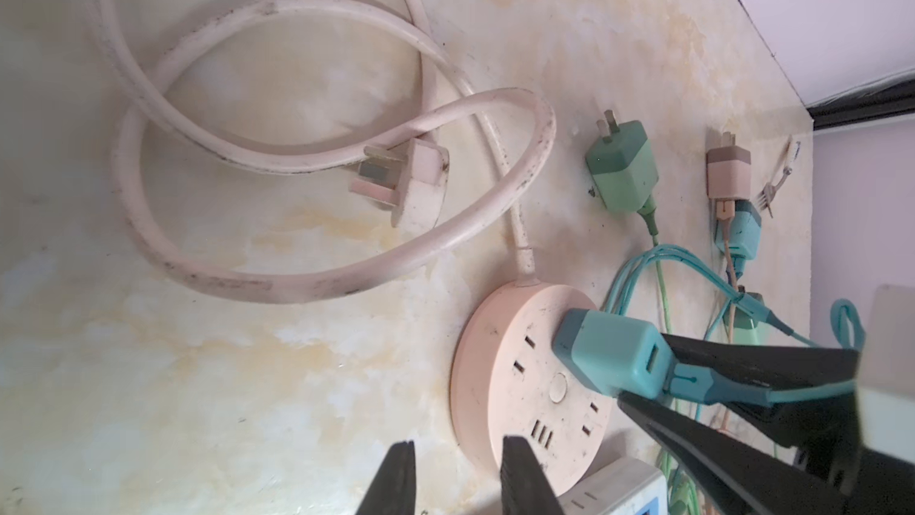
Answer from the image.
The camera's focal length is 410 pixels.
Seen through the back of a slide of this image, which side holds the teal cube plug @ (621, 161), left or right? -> left
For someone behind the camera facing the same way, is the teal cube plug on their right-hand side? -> yes
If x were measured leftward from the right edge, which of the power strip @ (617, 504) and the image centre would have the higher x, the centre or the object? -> the centre
